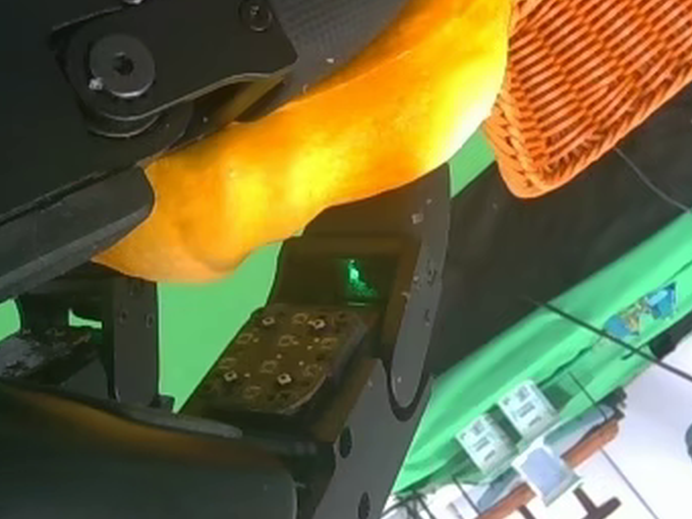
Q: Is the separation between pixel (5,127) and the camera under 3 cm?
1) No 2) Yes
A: 1
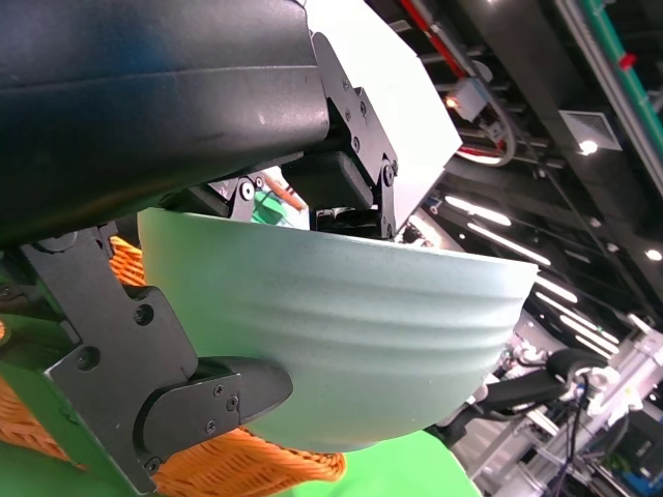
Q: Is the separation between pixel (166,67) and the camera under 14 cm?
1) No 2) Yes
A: 2
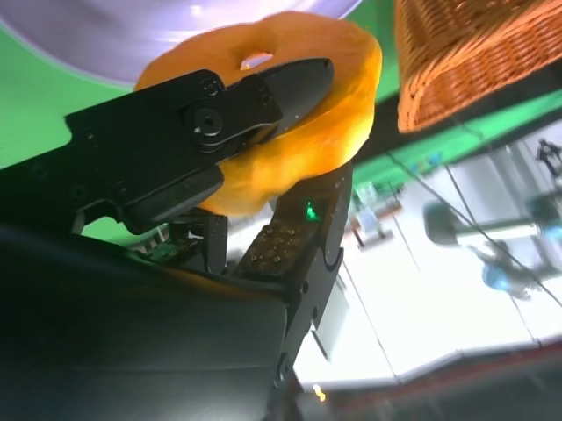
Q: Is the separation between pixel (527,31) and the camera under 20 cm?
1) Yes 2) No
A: 2
